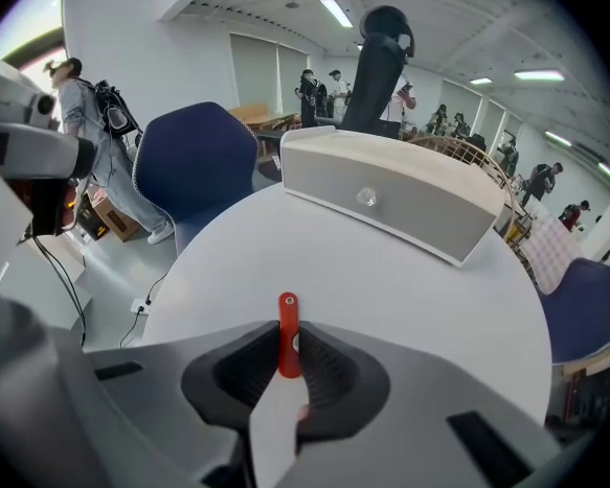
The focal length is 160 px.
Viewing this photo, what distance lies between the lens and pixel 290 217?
0.19 meters

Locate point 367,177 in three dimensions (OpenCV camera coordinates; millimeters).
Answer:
(59, -63, 138)

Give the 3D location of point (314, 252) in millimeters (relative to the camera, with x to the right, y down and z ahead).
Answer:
(9, 8, 151)

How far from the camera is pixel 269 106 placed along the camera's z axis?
3038 mm

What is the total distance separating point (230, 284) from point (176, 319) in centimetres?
6.0

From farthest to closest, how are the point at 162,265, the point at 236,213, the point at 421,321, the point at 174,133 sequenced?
the point at 162,265
the point at 174,133
the point at 236,213
the point at 421,321

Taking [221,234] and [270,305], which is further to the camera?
[221,234]

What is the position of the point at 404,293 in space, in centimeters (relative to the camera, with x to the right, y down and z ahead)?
(8.5, 4.1, 12.0)

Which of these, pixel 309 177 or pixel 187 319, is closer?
pixel 187 319

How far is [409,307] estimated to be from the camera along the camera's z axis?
112 millimetres

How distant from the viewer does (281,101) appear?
3.23 m

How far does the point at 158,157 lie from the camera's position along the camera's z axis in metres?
0.37

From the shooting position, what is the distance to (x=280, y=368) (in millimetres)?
94

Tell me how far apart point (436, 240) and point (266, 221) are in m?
0.18

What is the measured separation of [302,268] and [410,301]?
0.10 m

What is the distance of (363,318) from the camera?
0.11 meters

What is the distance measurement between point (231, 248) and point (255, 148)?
1.712 ft

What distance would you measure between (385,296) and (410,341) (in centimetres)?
4.0

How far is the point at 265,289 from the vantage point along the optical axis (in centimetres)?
12.6

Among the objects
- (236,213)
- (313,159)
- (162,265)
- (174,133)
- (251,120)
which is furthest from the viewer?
(251,120)

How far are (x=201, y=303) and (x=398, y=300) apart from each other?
0.550ft

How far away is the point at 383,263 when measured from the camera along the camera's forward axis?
0.458 feet

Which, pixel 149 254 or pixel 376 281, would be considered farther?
pixel 149 254
